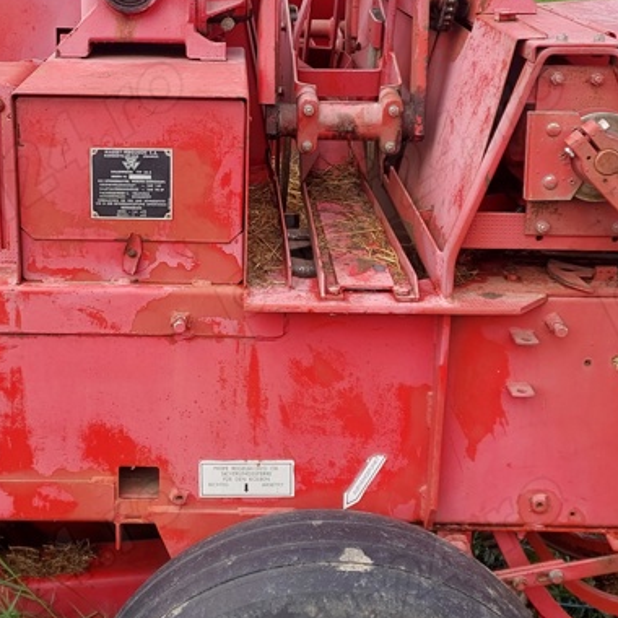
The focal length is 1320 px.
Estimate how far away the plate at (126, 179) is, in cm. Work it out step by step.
Opposite edges: (90, 183), (172, 183)
True size ≈ 11.1 cm
Size in pixels = 172 − 90 = 82 px
Distance from the camera = focal length × true size ÷ size in pixels = 1320 × 11.1 ÷ 82 = 178.7 cm
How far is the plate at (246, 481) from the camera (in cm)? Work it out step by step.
Opposite edges: (198, 478), (294, 478)
True size ≈ 13.6 cm
Size in pixels = 294 − 198 = 96 px
Distance from the camera = focal length × true size ÷ size in pixels = 1320 × 13.6 ÷ 96 = 187.0 cm
